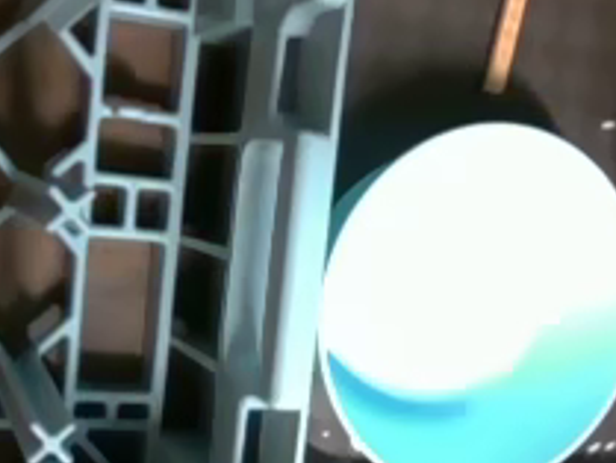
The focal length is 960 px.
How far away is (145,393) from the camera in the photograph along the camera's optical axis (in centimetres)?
30.1

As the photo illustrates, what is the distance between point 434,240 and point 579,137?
74 millimetres

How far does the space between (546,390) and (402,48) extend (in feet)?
0.427

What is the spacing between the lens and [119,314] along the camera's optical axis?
302 millimetres

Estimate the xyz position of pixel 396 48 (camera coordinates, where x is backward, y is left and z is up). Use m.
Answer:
(-0.335, -0.030, 0.062)

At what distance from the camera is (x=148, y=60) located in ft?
0.981

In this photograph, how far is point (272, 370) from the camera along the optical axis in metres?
0.228

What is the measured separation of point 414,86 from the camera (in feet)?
1.109

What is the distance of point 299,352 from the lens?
227 millimetres

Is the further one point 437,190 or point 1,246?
point 437,190

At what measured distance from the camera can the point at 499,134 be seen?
30.0cm

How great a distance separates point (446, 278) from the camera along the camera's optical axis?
1.138 ft

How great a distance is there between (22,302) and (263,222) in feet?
0.313

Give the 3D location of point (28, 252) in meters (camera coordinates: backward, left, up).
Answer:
(-0.292, 0.086, -0.007)

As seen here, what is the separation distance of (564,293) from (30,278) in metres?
0.183

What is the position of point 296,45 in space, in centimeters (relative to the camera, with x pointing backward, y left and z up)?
(-24.1, 0.3, 4.6)

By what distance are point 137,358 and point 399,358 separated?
0.315 ft

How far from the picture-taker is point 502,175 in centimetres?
32.5

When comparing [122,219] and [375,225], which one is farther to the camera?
[375,225]

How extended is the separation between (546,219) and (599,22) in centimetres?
8.5
